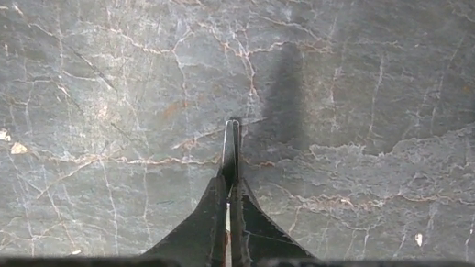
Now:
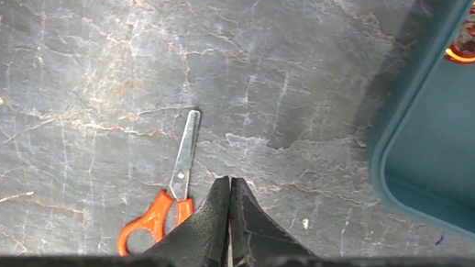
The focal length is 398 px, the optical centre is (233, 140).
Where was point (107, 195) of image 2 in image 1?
hidden
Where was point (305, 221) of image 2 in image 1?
[419, 237]
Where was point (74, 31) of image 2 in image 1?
[101, 48]
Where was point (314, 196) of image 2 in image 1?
[428, 205]
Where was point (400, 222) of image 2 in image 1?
out of view
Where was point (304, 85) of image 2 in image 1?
[406, 70]
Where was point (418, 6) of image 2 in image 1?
out of view
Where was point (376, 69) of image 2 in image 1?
out of view
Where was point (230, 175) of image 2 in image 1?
[320, 196]
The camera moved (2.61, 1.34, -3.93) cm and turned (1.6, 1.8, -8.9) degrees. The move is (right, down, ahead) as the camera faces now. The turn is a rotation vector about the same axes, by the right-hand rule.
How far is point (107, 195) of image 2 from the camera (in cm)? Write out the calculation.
Match in image 1: hidden, so can't triangulate
Depth by eye: about 20.1 cm
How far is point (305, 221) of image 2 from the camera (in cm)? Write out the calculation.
Match in image 1: (419, 237)
Lens distortion: small
Corrected for the turn = (419, 237) rotated by (-1.6, -1.8, 8.9) degrees = (388, 274)
Parallax in x = 388 - 305 = 83 px
Pixels from centre = 388 - 233 = 155 px
Depth = (focal length * move right - pixels from centre * move ahead) / parallax = (398 * 2.61 - 155 * (-3.93)) / 83 = (1038.78 - (-609.15)) / 83 = 1647.93 / 83 = 19.9 cm
